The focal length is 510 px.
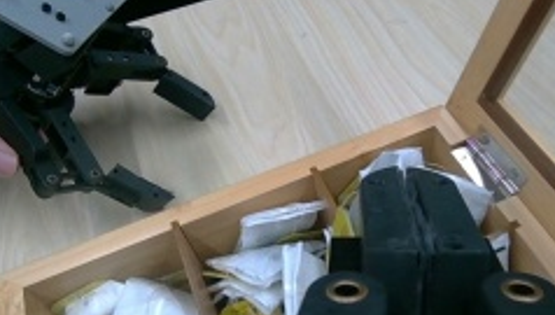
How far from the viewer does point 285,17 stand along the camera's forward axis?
45.0cm

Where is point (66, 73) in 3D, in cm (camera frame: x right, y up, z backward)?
(-11.6, 4.7, -30.7)

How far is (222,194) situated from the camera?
0.819 feet

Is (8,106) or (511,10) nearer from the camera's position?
(511,10)

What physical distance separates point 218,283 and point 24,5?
160 millimetres

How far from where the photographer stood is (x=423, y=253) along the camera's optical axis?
0.081m

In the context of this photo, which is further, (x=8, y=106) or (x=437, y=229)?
(x=8, y=106)

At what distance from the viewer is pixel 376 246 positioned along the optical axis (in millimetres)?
81

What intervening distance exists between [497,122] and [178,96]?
0.730 feet

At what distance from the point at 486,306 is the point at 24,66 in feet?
0.950

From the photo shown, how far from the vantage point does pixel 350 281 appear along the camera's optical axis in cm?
7.4

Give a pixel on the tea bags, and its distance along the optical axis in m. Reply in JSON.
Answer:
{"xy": [264, 239], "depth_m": 0.249}

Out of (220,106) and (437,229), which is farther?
(220,106)

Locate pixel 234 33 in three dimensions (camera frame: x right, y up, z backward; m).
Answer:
(-0.034, 0.105, -0.445)

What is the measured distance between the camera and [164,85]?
1.197 ft

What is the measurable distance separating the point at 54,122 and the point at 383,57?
0.236 m

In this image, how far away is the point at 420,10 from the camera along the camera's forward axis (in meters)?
0.432

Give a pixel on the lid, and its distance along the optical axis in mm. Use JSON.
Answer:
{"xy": [516, 10], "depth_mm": 214}

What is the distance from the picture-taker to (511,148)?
0.740 feet
